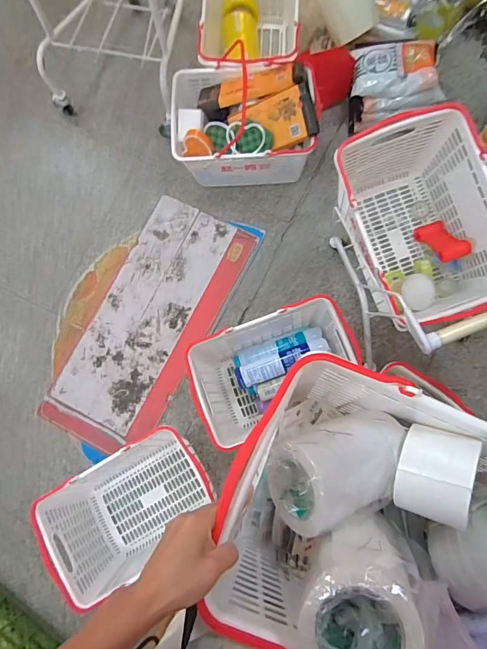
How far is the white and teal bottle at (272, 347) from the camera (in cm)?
122.7
